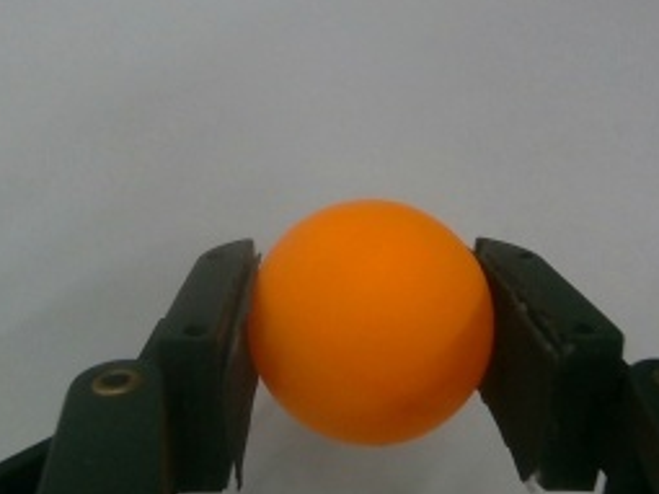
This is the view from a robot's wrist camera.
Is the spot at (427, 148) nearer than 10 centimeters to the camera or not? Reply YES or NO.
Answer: NO
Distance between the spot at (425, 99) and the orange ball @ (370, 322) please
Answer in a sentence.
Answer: It's about 15 centimeters.
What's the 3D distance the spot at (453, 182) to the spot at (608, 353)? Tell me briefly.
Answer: Approximately 12 centimeters.
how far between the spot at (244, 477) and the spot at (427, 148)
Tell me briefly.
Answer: About 12 centimeters.
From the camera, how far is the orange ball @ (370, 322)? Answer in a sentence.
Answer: That's 7 centimeters.
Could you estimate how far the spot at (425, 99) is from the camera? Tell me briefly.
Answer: Somewhere near 20 centimeters.
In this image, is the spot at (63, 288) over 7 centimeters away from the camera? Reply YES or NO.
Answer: YES
